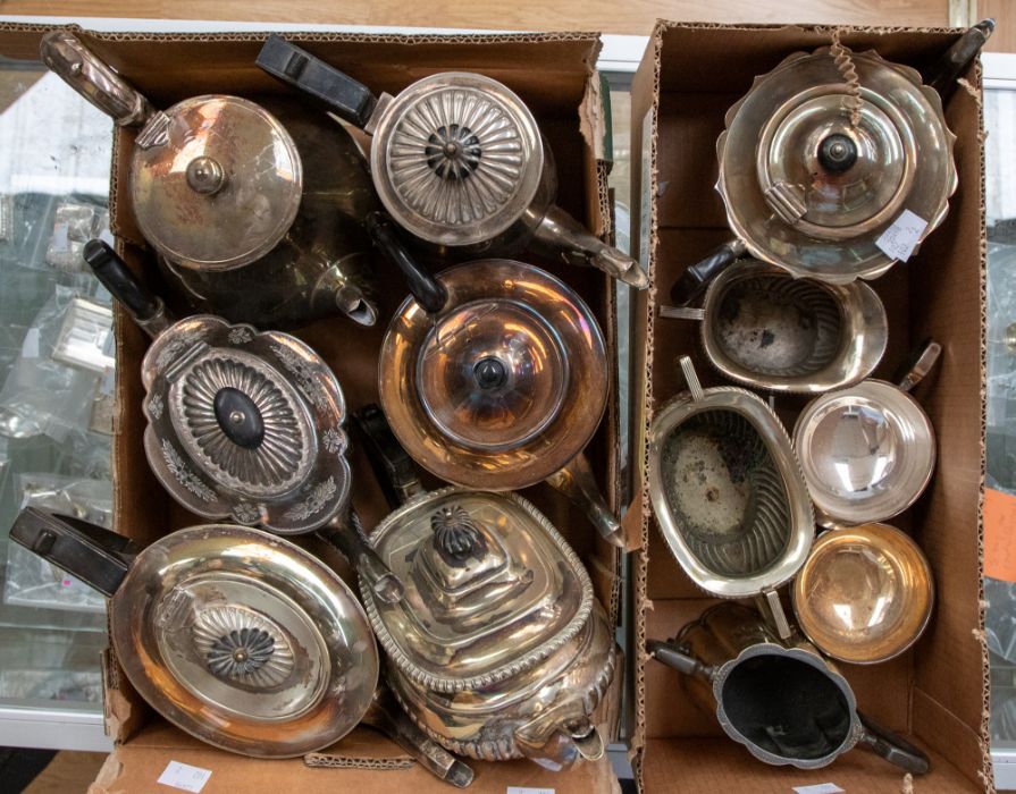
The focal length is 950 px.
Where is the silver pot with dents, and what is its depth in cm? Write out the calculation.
Location: (455, 165)
Opposite edges: (268, 39), (646, 284)
Size in the image = sqrt((646 - 268)^2 + (284 - 39)^2) = 450 px
Physical size ≈ 22.0 cm
Depth = focal length * physical size / size in the image = 950 * 22.0 / 450 = 46.4 cm
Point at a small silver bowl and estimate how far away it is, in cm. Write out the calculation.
Location: (729, 492)
Opposite edges: (681, 359), (781, 635)
Size in the image = sqrt((781 - 681)^2 + (635 - 359)^2) = 294 px
Physical size ≈ 17.1 cm
Depth = focal length * physical size / size in the image = 950 * 17.1 / 294 = 55.3 cm
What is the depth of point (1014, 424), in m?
0.631
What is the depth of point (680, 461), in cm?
57.4
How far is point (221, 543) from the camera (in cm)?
50.8
